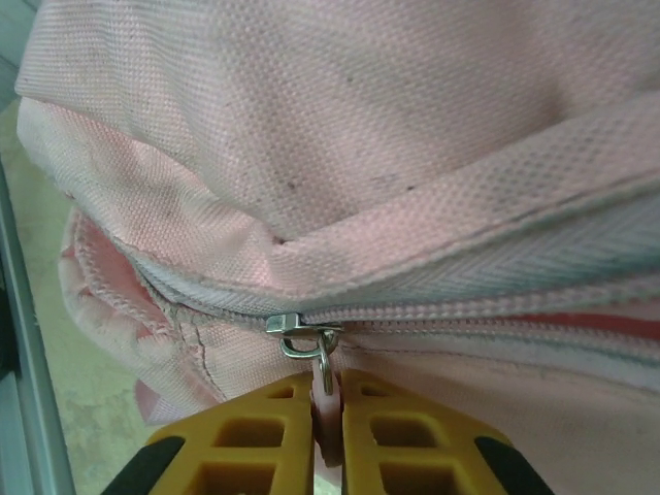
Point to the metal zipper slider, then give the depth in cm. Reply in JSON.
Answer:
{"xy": [301, 328], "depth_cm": 7.9}

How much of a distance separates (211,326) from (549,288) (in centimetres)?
7.3

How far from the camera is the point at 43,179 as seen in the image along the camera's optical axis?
38.6 centimetres

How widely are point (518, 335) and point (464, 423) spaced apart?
1.9 cm

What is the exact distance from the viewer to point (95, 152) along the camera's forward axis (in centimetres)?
8.9

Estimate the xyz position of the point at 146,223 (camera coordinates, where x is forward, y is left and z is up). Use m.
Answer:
(0.088, 0.039, 0.005)

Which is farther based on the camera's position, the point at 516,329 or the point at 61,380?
the point at 61,380

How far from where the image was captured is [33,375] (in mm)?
287

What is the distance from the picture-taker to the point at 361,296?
7.1 centimetres

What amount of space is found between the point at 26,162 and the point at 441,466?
0.500m

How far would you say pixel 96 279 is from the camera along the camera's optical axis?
0.113 metres

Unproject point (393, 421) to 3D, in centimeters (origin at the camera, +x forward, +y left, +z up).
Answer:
(7.2, -1.2, -3.1)

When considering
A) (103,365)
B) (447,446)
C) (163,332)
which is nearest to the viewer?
(447,446)

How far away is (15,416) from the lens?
0.912ft

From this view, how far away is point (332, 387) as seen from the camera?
0.076m

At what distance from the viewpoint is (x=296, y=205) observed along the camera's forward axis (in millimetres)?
70

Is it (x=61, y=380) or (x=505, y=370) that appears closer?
(x=505, y=370)

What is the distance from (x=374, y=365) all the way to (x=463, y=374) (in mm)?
20
